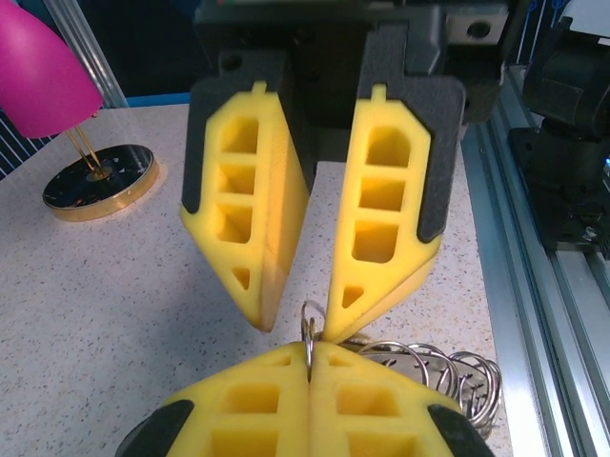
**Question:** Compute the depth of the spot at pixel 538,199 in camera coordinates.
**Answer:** 36.6 centimetres

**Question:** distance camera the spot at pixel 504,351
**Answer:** 27.6 centimetres

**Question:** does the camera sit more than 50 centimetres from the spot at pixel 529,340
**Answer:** Nope

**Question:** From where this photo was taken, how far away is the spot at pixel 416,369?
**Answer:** 25.1 centimetres

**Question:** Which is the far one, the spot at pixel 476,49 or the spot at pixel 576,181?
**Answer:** The spot at pixel 576,181

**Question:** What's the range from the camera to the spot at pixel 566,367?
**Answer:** 25.9 centimetres

